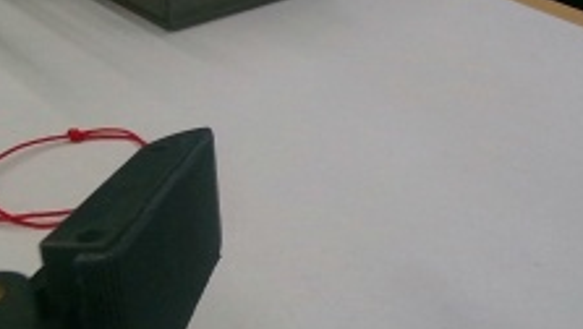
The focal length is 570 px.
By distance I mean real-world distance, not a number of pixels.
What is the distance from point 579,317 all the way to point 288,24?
23.5cm

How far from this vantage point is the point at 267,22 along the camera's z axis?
13.54 inches

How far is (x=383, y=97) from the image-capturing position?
279 mm

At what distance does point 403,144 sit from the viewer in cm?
24.8

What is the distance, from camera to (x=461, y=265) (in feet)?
0.624

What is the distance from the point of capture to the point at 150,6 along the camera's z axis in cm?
32.5

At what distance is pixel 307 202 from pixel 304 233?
17 mm

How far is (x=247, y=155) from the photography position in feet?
0.767

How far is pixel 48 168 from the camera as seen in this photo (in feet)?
0.726

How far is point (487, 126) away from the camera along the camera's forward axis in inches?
10.41

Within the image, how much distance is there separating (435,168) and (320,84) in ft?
0.265

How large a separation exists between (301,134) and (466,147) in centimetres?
7.4

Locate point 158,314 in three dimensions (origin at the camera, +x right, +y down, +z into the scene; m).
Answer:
(-0.016, 0.019, 0.076)

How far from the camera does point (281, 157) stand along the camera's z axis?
0.768 ft

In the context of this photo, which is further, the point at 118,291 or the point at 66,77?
the point at 66,77

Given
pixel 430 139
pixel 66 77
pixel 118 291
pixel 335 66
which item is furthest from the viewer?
pixel 335 66

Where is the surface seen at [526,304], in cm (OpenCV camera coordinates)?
(7.6, 4.5, 17.7)

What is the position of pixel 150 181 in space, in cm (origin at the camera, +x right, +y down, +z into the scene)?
(-1.9, 0.2, 8.0)

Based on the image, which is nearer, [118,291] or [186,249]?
[118,291]

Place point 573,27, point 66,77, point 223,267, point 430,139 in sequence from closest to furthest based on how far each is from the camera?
1. point 223,267
2. point 430,139
3. point 66,77
4. point 573,27

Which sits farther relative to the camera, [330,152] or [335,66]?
[335,66]

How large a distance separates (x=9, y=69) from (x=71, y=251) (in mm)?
242

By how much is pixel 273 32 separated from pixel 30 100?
0.442 ft
